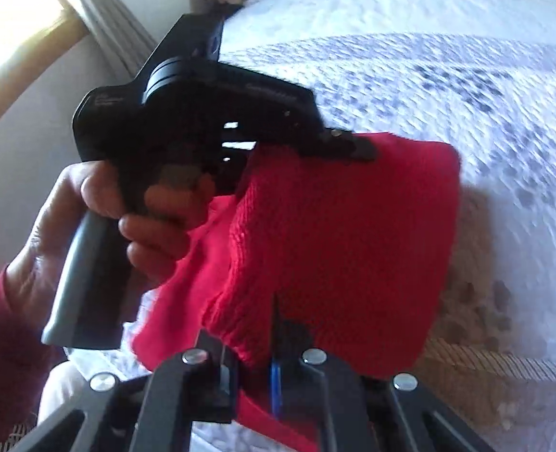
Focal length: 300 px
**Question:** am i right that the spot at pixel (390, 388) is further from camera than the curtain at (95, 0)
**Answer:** no

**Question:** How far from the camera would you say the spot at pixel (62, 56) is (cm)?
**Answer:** 88.6 centimeters

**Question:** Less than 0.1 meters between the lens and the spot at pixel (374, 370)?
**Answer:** no

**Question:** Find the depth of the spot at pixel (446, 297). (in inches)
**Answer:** 8.7 inches

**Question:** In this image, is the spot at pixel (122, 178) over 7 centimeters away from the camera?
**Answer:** yes

